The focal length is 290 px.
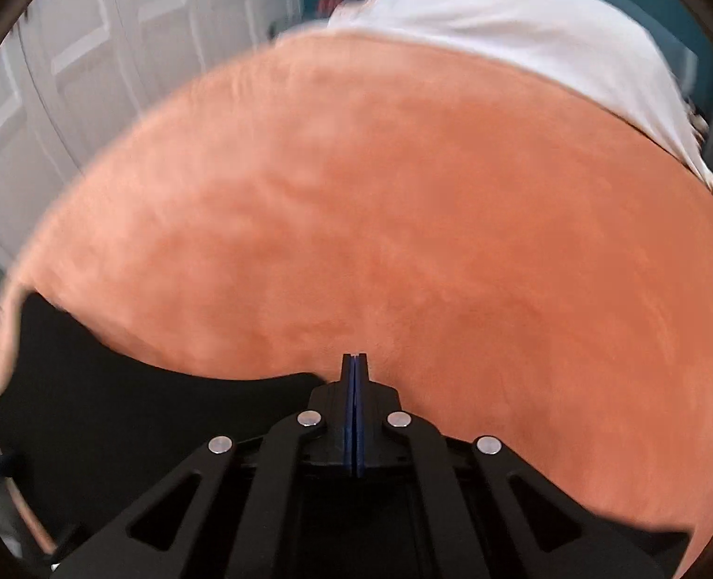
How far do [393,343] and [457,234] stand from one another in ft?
0.324

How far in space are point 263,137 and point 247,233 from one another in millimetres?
154

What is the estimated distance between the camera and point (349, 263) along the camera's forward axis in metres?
0.194

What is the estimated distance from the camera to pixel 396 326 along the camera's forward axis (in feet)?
0.559

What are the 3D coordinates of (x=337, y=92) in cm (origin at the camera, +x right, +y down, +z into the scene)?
(-2.6, -28.5, 34.9)

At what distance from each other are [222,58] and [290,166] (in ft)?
4.503

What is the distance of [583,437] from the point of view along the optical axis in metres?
0.124

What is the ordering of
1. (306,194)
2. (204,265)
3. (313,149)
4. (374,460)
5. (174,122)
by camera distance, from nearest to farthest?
(374,460)
(204,265)
(306,194)
(313,149)
(174,122)

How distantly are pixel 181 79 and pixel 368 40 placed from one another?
2.853 feet

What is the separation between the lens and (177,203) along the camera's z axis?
0.238m

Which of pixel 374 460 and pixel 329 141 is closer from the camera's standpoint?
pixel 374 460

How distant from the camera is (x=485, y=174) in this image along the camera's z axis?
244 millimetres

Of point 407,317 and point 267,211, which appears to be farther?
point 267,211

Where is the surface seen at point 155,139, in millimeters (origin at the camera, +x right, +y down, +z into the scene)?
(-310, -232, 322)

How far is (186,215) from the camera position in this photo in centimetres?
22.9

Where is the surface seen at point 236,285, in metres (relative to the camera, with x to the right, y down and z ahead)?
(-0.083, -0.003, 0.189)

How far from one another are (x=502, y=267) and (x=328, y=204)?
0.142m

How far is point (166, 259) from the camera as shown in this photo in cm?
20.3

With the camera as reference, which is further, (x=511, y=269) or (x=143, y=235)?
(x=143, y=235)

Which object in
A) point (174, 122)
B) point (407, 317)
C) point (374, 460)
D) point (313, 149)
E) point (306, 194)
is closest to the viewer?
point (374, 460)

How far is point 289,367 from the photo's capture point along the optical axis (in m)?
0.160

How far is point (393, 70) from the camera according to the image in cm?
40.9

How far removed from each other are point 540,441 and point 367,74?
0.534 meters
